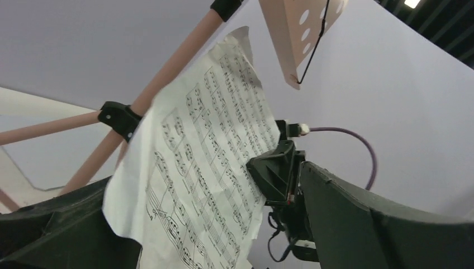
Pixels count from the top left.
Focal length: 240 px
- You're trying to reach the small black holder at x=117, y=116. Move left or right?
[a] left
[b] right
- a
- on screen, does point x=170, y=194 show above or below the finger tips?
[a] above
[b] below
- b
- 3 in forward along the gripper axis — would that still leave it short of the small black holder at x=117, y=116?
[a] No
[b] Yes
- b
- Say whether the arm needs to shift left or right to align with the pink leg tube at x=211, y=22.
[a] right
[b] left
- b
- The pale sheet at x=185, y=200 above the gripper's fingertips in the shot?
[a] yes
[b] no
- b
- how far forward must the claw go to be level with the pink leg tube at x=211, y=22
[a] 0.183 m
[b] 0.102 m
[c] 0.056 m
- a
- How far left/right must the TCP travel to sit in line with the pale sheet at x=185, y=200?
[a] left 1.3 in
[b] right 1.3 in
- a
